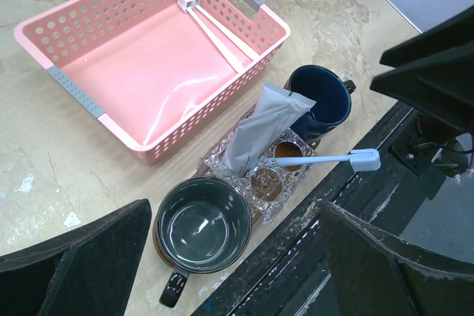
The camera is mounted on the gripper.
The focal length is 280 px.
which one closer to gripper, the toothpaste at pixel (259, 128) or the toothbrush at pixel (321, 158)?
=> The toothpaste
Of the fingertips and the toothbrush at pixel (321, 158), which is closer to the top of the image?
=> The toothbrush at pixel (321, 158)
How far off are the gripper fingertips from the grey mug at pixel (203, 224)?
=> 20.8 centimetres
